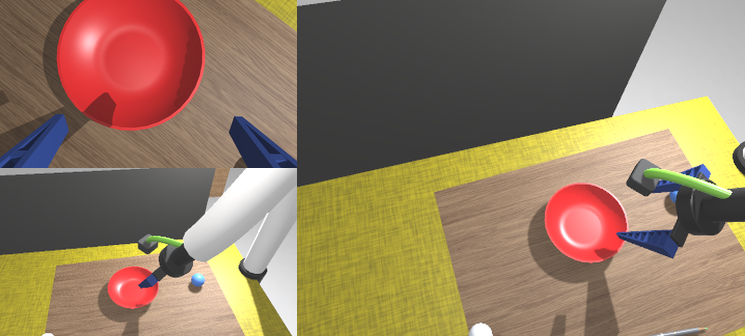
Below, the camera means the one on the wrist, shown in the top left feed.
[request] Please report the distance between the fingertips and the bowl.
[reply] 121 millimeters
